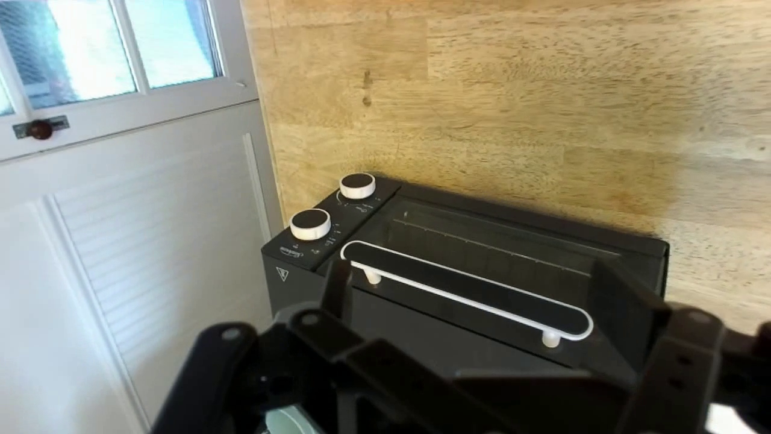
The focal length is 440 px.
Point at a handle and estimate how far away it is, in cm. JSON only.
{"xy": [544, 314], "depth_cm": 30.4}
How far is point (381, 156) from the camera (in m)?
0.57
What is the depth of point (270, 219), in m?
2.02
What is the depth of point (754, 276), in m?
0.41
